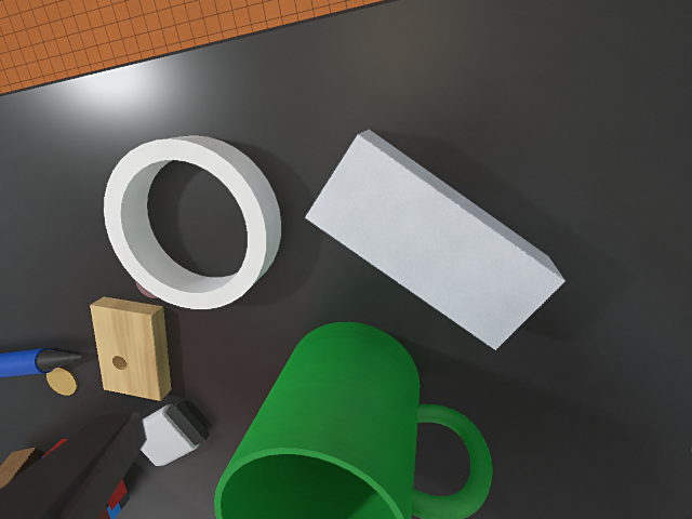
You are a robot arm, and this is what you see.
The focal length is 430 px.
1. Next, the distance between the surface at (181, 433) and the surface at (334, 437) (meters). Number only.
0.183
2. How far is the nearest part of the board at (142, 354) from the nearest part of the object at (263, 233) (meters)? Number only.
0.024
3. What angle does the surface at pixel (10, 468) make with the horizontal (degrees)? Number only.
90
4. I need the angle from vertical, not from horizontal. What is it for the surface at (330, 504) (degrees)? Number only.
0
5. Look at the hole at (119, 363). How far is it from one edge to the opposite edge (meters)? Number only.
0.011
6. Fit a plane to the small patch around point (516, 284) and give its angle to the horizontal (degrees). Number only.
0
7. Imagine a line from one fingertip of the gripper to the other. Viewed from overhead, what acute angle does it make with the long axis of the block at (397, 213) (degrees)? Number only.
34
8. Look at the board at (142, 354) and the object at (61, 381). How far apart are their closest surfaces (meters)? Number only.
0.035
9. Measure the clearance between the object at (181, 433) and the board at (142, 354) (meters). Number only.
0.008
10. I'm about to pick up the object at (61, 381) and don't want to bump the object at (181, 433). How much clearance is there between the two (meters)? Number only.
0.053
